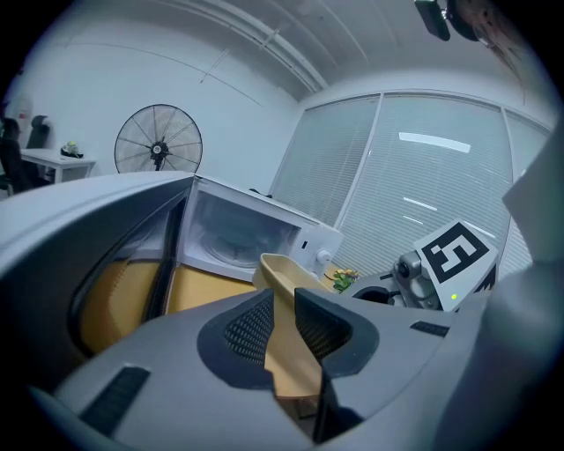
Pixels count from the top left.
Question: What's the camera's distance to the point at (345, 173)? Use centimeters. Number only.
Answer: 100.4

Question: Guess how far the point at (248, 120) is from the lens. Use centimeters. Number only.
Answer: 143.3

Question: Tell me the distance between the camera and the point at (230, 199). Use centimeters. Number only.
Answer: 29.4

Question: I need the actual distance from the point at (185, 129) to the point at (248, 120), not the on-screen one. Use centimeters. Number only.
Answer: 83.9

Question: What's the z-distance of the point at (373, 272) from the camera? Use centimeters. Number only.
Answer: 73.0

